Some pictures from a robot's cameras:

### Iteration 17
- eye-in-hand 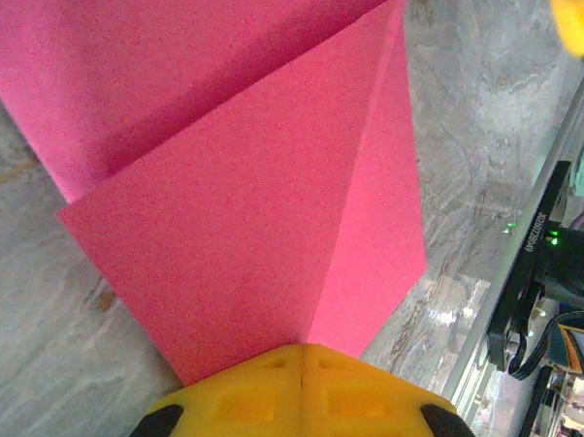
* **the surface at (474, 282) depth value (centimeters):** 21.2

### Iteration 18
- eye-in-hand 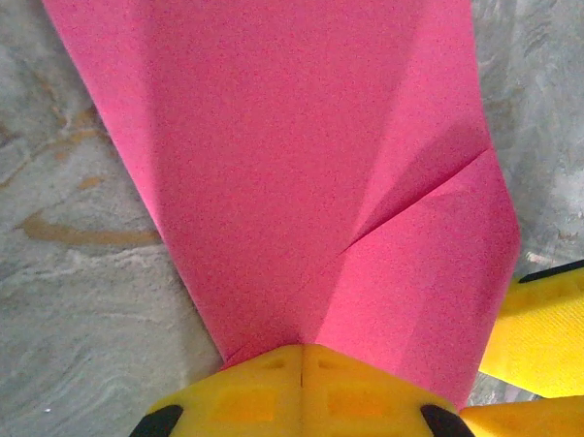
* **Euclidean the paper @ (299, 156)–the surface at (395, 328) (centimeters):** 6.8

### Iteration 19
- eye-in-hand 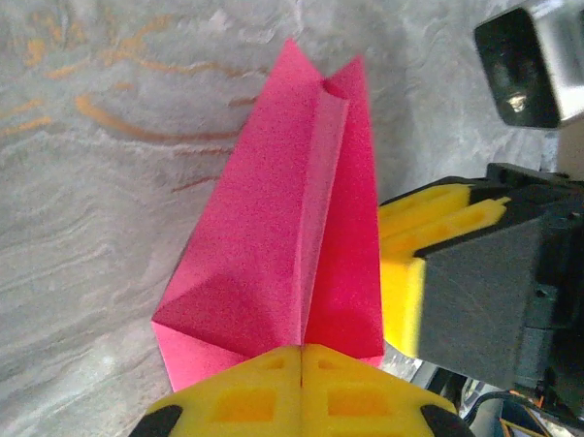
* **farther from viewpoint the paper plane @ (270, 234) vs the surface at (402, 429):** paper plane @ (270, 234)
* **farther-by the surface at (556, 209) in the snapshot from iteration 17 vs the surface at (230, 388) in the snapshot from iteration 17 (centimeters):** 26.9
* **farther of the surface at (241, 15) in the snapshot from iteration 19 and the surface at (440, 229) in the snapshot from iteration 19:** surface at (440, 229) in the snapshot from iteration 19
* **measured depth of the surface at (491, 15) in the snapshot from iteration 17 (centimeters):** 15.1
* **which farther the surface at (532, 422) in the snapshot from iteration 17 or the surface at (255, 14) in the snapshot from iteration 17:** surface at (532, 422) in the snapshot from iteration 17
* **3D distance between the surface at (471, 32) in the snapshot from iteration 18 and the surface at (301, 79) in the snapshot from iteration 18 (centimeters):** 6.0
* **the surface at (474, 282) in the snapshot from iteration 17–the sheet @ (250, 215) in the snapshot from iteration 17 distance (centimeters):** 18.3
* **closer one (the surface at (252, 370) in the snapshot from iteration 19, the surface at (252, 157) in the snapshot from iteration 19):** surface at (252, 370) in the snapshot from iteration 19
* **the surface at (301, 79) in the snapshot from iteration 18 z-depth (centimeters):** 7.3
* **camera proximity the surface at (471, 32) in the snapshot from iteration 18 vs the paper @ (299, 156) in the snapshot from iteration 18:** paper @ (299, 156) in the snapshot from iteration 18
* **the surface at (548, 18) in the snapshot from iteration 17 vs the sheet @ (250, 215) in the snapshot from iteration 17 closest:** sheet @ (250, 215) in the snapshot from iteration 17
